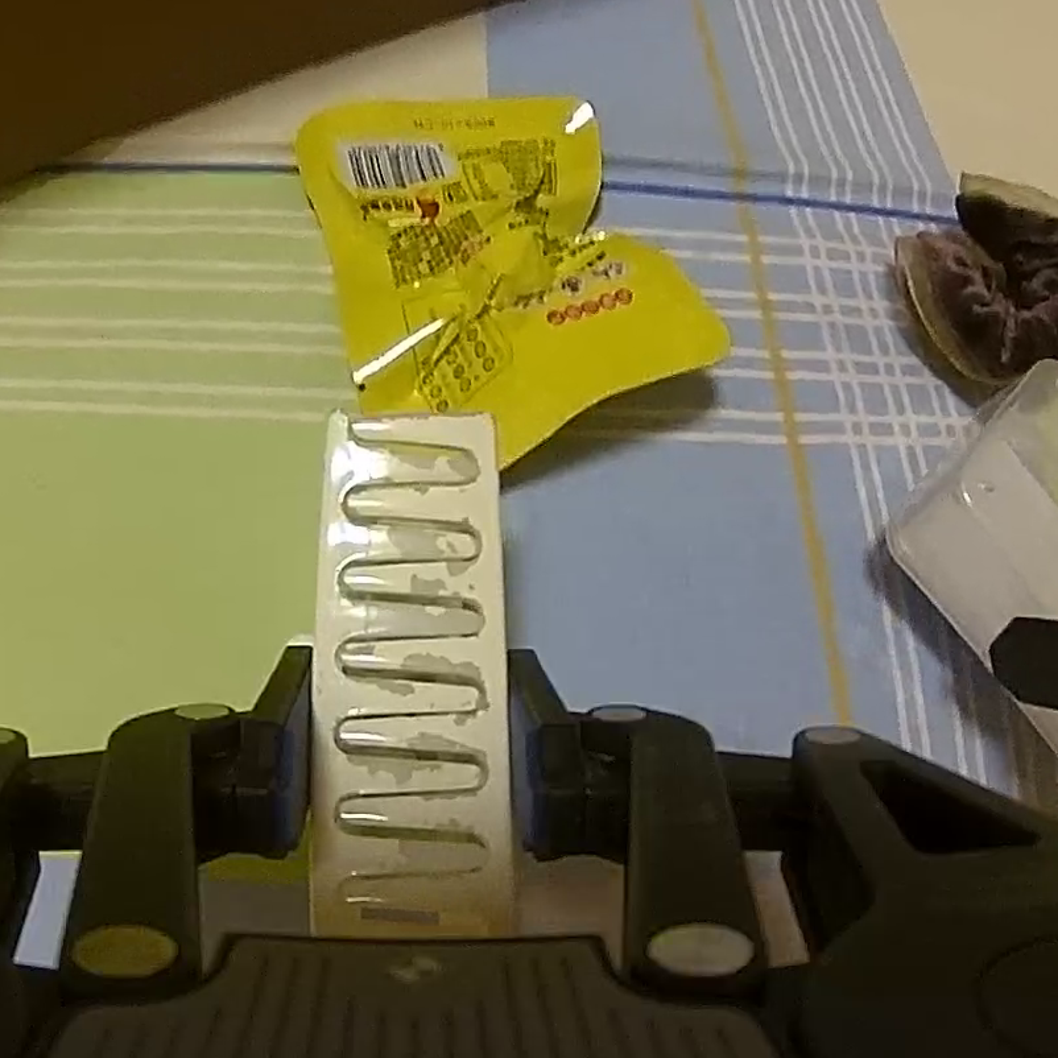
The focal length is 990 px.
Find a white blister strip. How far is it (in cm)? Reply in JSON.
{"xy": [408, 751], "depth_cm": 12.7}
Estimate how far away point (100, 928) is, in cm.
6.3
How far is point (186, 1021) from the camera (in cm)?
5.3
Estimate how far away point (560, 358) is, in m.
0.203
